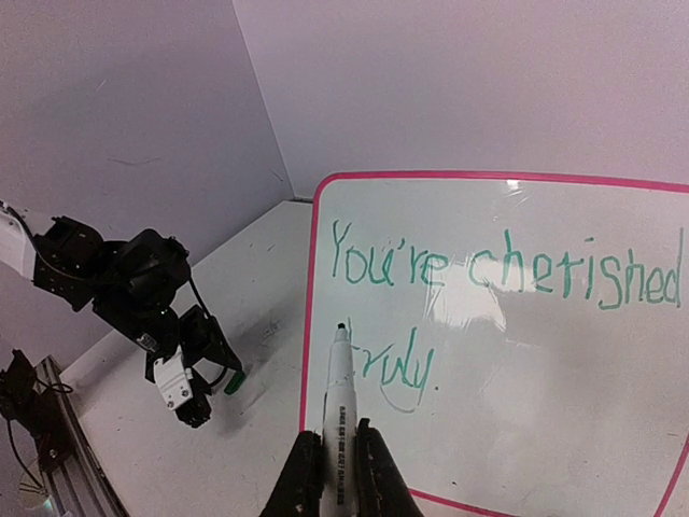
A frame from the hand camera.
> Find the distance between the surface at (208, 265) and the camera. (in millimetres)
795
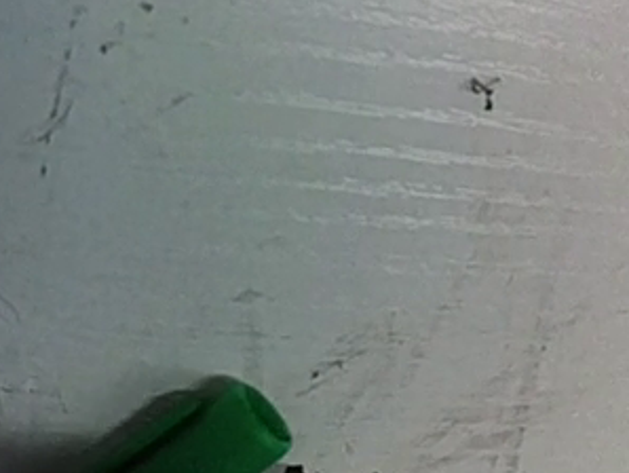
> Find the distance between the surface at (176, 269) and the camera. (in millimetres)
86
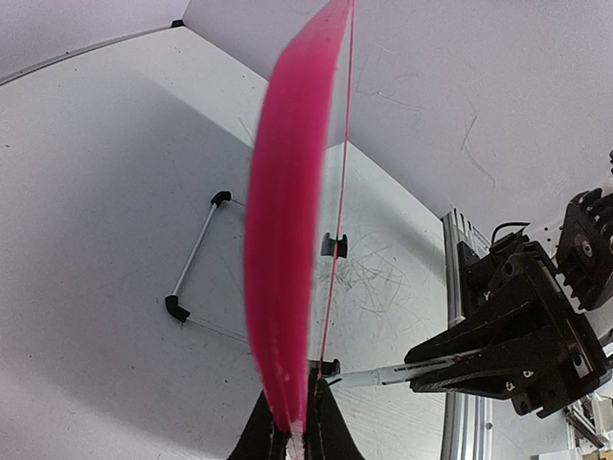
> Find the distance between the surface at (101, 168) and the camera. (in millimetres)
293
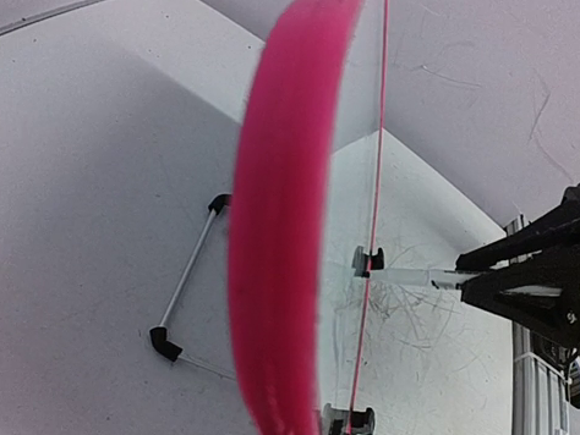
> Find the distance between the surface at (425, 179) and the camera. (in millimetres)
596
